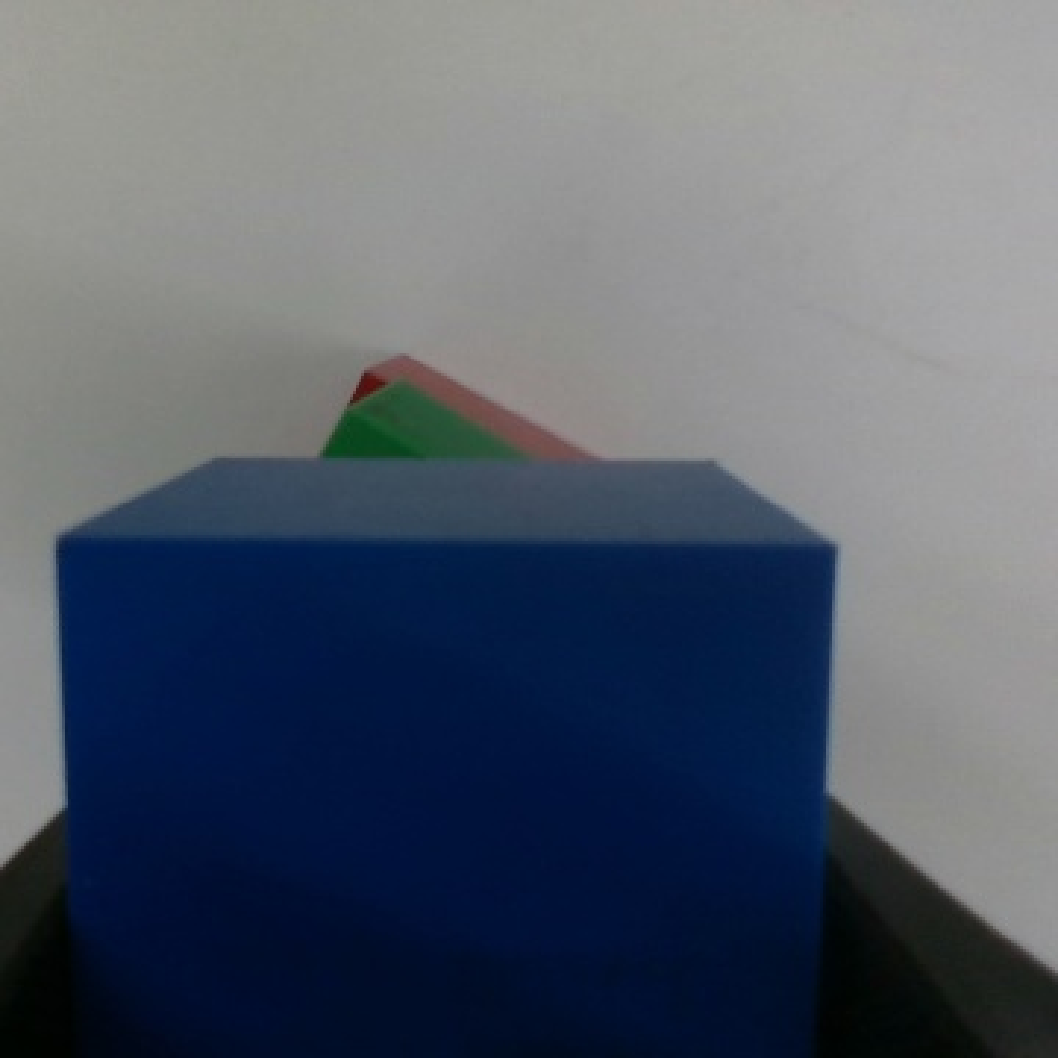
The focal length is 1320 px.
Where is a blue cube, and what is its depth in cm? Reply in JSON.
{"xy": [448, 677], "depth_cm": 8.8}
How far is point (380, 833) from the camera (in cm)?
9.0
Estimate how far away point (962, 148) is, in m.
0.249
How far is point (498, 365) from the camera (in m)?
0.262
